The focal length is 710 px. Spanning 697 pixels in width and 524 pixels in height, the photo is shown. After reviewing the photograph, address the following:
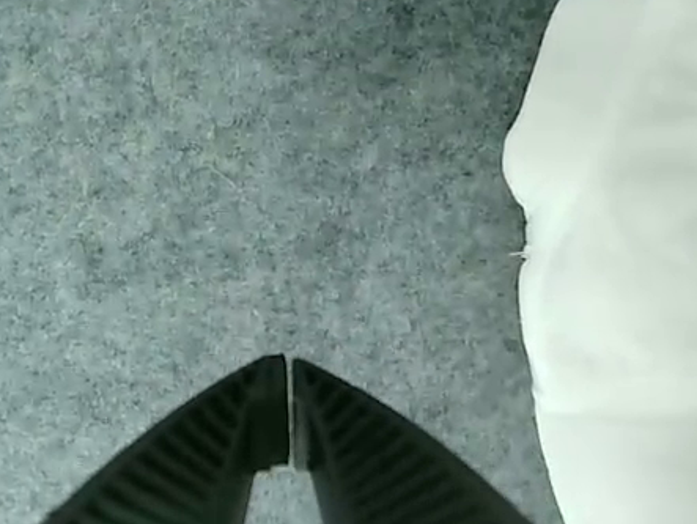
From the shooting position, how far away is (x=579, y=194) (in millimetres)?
203

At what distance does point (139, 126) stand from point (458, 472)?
143mm

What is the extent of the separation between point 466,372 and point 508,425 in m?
0.022

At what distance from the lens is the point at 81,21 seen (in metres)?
0.194

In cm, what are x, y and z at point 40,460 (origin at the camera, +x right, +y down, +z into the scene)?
(-10.1, 6.5, 23.1)

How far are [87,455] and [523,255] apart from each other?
152 millimetres

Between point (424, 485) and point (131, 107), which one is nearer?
point (424, 485)

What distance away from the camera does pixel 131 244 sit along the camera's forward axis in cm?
21.0

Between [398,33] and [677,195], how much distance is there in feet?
0.292

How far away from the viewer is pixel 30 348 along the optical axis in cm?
22.0

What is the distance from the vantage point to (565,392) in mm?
217

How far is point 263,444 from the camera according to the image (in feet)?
0.393

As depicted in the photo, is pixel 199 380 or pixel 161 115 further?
pixel 199 380

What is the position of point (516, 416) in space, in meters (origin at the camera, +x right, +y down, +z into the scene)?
(0.052, 0.048, 0.222)

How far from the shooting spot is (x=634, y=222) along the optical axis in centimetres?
20.3

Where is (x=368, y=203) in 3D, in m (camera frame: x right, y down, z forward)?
(0.006, -0.017, 0.205)

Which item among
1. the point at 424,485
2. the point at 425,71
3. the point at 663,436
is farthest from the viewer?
the point at 663,436

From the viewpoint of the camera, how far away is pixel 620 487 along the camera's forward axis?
22.0 cm

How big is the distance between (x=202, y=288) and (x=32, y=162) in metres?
0.061

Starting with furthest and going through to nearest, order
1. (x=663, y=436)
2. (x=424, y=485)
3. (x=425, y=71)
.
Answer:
(x=663, y=436), (x=425, y=71), (x=424, y=485)

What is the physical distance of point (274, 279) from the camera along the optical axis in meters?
0.211

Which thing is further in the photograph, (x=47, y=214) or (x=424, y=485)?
(x=47, y=214)

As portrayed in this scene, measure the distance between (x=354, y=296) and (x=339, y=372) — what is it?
25 millimetres
